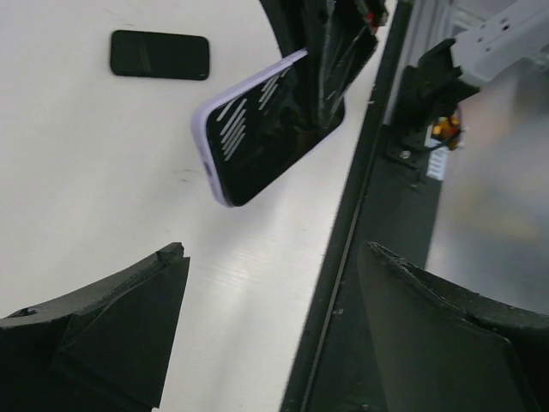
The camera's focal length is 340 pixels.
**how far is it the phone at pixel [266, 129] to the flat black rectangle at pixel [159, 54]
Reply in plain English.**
approx 38.3 cm

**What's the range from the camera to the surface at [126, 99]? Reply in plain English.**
It's roughly 50.7 cm from the lens.

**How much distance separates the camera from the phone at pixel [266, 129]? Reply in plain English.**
The phone at pixel [266, 129] sits about 23.8 cm away.

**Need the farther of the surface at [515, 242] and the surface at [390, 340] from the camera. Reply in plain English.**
Probably the surface at [515, 242].

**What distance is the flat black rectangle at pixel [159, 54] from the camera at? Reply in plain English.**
52.4 cm, roughly.

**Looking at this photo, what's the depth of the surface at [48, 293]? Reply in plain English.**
Roughly 42.0 cm.

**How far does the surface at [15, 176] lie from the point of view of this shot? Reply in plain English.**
Roughly 45.1 cm.

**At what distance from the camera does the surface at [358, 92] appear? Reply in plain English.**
The camera is 58.9 cm from the surface at [358, 92].

